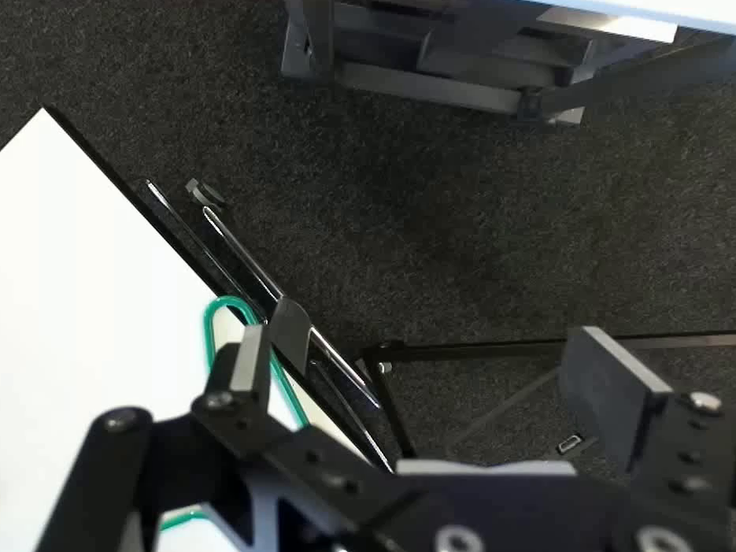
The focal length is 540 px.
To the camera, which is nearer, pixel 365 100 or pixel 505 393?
pixel 365 100

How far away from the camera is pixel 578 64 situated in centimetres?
108.6

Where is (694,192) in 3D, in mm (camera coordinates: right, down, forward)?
(706, -182, 1266)

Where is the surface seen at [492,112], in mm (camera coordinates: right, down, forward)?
(263, -352, 1197)

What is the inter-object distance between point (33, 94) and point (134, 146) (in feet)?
0.815

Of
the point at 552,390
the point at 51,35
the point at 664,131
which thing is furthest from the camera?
the point at 552,390

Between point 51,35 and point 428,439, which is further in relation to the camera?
point 428,439

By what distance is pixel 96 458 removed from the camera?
9.2 centimetres

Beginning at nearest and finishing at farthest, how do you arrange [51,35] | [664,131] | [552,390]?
[51,35]
[664,131]
[552,390]

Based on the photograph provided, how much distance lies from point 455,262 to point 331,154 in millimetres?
372

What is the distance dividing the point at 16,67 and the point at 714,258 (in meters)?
1.606

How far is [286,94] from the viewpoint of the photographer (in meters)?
1.159

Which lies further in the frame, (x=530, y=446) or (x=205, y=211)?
(x=530, y=446)

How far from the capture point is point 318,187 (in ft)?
3.951

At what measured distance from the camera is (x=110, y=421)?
0.339ft

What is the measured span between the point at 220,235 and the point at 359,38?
0.513 metres

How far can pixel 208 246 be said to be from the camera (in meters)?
1.212

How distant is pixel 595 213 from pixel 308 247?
64.1 cm

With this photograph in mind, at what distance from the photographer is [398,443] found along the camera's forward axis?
1186 millimetres

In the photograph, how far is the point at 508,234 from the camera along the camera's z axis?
4.122 feet

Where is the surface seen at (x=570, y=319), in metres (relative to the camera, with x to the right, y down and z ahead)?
(0.462, 0.100, 1.307)

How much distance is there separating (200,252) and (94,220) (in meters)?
0.765

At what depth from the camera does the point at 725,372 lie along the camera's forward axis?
1362 mm
